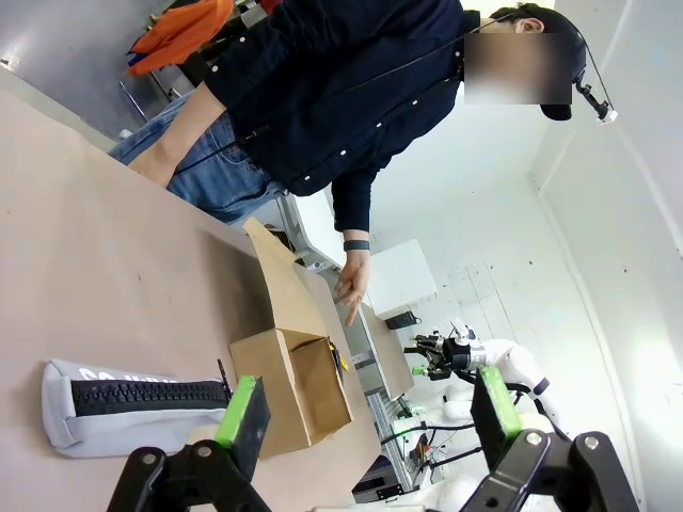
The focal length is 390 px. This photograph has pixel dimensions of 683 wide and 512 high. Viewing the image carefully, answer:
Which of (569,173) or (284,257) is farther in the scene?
(569,173)

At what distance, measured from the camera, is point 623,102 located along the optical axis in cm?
170.0

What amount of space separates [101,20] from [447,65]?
6.414 ft

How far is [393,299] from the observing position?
7.789ft

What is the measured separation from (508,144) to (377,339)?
1877 millimetres

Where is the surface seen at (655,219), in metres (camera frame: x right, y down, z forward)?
(1.910, -0.260, 1.795)

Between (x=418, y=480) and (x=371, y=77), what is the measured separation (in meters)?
2.094

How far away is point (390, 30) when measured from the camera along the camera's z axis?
22.11 inches

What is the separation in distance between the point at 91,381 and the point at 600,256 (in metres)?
3.258

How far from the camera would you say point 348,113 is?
2.134 ft

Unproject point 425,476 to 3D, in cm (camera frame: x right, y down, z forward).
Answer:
(48.9, 126.5, 200.5)

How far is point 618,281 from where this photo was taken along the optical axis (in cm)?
243.0

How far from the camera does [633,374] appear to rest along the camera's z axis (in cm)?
245.9

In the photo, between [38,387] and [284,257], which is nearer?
[38,387]

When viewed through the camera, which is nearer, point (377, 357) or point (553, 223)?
point (377, 357)

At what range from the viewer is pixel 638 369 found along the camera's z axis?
93.38 inches

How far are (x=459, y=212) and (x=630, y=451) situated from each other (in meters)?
2.891

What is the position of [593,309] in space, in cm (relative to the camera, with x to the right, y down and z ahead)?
(224.3, 42.9, 292.9)

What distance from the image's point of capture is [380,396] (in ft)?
6.564

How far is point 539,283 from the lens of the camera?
315.0 centimetres

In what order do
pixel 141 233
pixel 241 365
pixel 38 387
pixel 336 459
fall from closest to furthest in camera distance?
pixel 38 387 → pixel 141 233 → pixel 241 365 → pixel 336 459

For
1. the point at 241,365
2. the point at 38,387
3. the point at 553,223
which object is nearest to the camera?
the point at 38,387

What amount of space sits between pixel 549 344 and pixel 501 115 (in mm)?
1977
